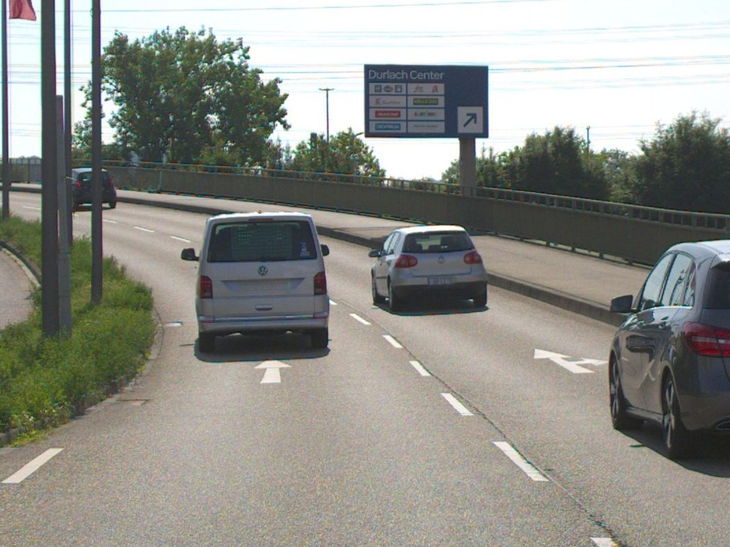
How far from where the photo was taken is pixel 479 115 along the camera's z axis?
66220 mm

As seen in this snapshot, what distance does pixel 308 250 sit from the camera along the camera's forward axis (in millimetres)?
32299

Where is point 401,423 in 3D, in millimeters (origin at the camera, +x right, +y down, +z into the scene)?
(282, 1150, 18340)

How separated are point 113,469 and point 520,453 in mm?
2742

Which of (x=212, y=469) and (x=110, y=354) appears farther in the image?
(x=110, y=354)

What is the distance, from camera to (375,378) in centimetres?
2378

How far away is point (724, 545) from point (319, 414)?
813 centimetres

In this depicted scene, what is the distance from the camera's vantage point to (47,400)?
19.8 metres

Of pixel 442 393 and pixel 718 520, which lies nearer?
pixel 718 520

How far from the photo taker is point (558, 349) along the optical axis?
2773 centimetres

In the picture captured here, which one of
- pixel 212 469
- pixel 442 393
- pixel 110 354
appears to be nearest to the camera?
pixel 212 469

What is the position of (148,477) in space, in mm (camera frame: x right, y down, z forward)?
(-1308, 1222, 14321)

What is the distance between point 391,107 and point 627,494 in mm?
52406

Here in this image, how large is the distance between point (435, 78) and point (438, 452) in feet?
166

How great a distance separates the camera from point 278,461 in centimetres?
1523

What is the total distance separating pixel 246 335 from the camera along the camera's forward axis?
3267 centimetres

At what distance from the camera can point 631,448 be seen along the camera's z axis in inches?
640

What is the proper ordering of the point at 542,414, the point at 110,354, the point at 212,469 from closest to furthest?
1. the point at 212,469
2. the point at 542,414
3. the point at 110,354

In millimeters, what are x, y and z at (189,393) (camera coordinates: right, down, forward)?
(-1637, 1113, 22233)

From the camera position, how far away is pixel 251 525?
12.1 meters

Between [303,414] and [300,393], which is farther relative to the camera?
[300,393]

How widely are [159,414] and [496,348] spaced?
9270 mm

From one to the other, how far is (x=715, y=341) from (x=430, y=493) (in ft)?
9.53
